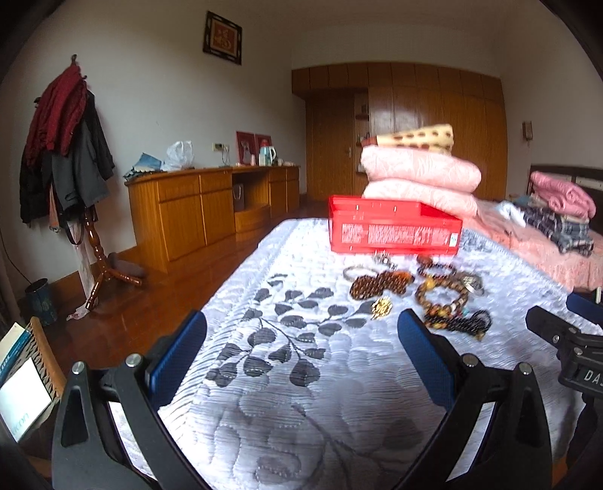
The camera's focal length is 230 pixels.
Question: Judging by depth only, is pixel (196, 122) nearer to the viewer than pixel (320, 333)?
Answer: No.

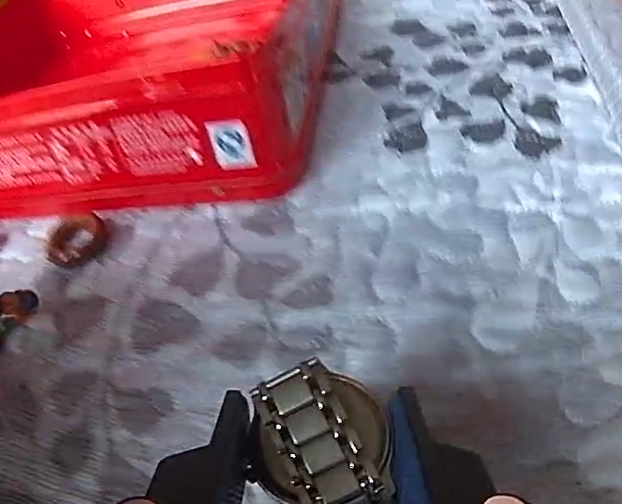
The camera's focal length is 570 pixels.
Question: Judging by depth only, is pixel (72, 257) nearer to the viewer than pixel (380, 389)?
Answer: No.

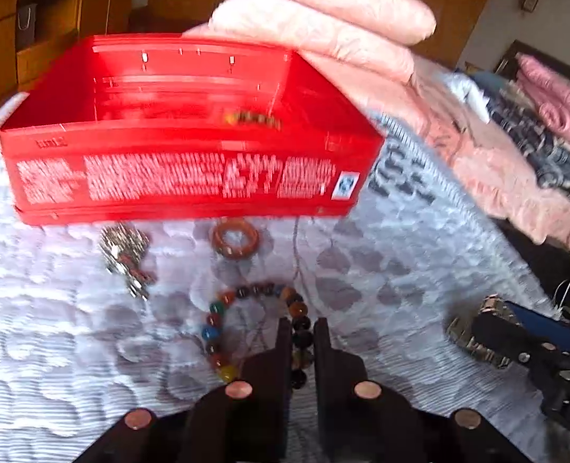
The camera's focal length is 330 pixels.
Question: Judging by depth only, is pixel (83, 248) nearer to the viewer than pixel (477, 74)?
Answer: Yes.

